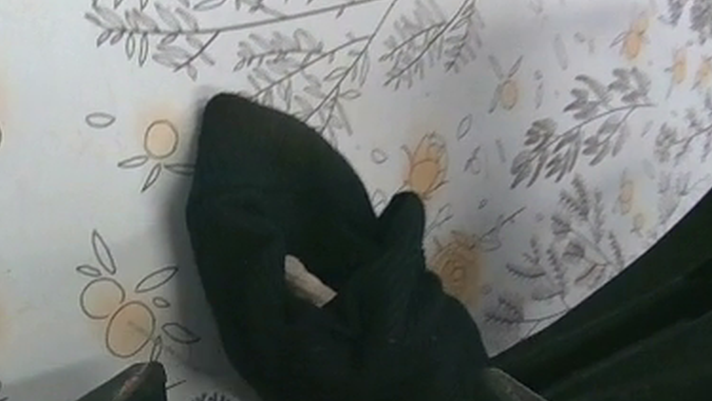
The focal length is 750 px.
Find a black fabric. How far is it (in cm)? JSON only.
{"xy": [365, 375], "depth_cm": 17.6}
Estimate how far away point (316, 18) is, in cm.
18.5
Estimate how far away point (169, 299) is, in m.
0.170
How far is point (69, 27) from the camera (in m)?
0.144
